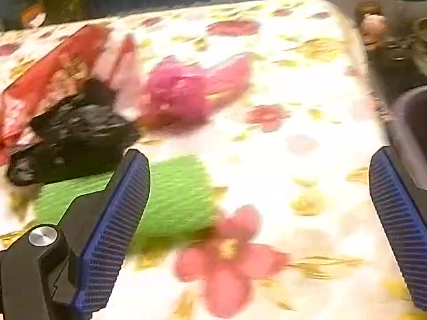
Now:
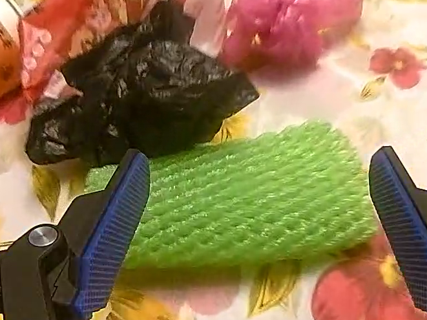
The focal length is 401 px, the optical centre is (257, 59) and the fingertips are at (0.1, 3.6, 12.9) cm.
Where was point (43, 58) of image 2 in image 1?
[18, 118]
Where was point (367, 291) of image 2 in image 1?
[210, 259]
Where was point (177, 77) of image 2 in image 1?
[94, 124]
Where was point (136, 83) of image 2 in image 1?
[72, 129]
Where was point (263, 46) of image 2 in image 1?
[168, 108]
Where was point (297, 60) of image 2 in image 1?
[191, 117]
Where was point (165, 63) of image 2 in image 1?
[87, 117]
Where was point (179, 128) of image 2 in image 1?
[96, 155]
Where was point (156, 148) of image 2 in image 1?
[84, 170]
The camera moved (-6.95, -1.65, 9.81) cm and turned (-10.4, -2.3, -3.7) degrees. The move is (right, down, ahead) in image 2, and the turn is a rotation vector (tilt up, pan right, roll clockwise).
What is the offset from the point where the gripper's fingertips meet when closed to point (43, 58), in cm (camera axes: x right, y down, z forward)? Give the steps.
Match in image 1: (18, 118)
Lens distortion: too large to triangulate
Estimated depth ≈ 21.0 cm
Right of the camera ≈ -12.5 cm
Down from the camera ≈ 0.0 cm
Offset = (right, down, depth) − fingertips = (-12.5, 0.0, 21.0) − (0.1, 3.6, 12.9) = (-12.6, -3.6, 8.1) cm
Between the fingers? no
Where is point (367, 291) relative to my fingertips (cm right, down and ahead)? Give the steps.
Match in image 1: (210, 259)
Lens distortion: too large to triangulate
Estimated depth ≈ 13.7 cm
Right of the camera ≈ 4.4 cm
Down from the camera ≈ 9.3 cm
Offset = (right, down, depth) − fingertips = (4.4, 9.3, 13.7) − (0.1, 3.6, 12.9) = (4.3, 5.7, 0.8) cm
Between the fingers? no
